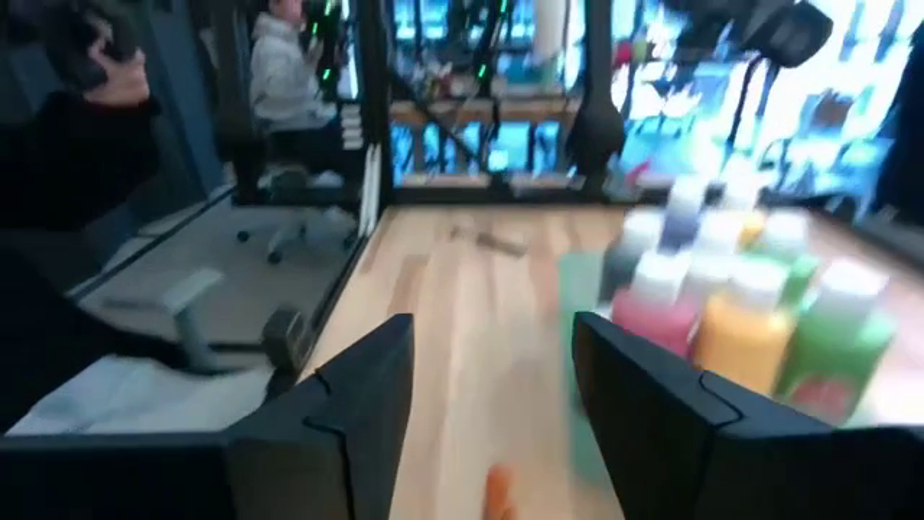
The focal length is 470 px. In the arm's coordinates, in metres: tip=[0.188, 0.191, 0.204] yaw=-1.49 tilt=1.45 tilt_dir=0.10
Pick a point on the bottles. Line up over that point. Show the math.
Bottles: pixel (721, 312)
Where the gripper would land: below the picture
Offset right in the picture ≈ 0.135 m
Offset up in the picture ≈ 0.145 m
Picture right, in the arm's axes = (cos(yaw), sin(yaw)) = (cos(-1.49), sin(-1.49)) = (0.081, -0.997)
Picture up, in the arm's axes = (-sin(yaw), cos(yaw)) = (0.997, 0.081)
Move = offset right * picture right + offset up * picture up = 0.135 * (0.081, -0.997) + 0.145 * (0.997, 0.081) = (0.155, -0.123) m
New position = tip + move = (0.188, 0.191) + (0.155, -0.123) = (0.343, 0.068) m
Distance to move = sqrt(0.155^2 + (-0.123)^2) = 0.198 m
Lined up before moving (within 0.02 m)? 0.198 >= 0.02, so no
